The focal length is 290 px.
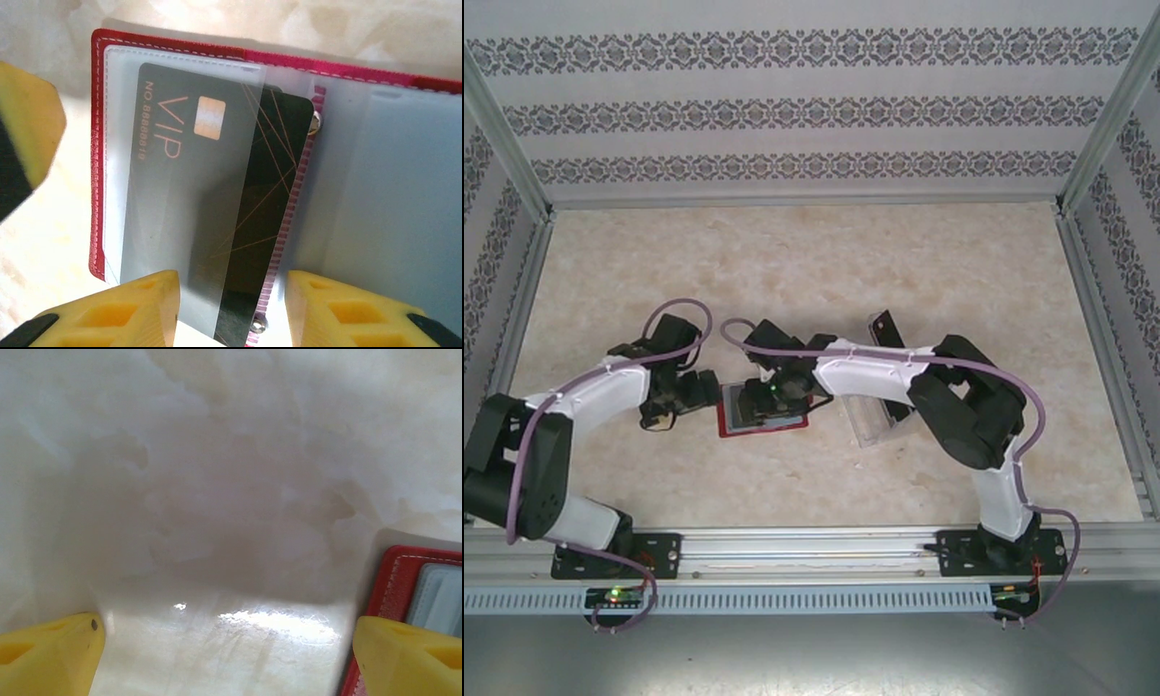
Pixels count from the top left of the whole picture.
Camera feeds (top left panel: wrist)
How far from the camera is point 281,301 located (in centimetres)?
9.7

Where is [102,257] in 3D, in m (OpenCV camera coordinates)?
(-0.060, 0.038, 0.132)

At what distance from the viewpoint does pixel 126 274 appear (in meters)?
0.12

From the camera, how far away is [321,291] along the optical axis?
7.5cm

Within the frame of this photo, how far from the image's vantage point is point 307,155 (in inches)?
3.16

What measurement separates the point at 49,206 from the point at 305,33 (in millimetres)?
143

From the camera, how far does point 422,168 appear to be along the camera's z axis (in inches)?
2.85

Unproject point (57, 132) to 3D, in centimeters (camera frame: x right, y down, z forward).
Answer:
(-5.8, -1.5, 9.4)

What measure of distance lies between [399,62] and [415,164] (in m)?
0.03

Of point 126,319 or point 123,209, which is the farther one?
point 123,209

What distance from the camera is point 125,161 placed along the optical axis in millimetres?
109

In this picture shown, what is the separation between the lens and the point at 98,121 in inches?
4.44

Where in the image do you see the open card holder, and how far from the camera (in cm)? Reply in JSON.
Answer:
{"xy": [96, 159], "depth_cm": 11.8}

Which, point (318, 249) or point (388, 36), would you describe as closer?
point (388, 36)

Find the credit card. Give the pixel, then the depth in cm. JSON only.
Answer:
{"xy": [216, 187], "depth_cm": 9.3}

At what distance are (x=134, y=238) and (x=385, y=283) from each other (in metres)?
0.09

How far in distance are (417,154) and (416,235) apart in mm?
22

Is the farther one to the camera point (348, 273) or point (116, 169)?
point (116, 169)

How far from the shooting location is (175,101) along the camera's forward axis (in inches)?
3.66
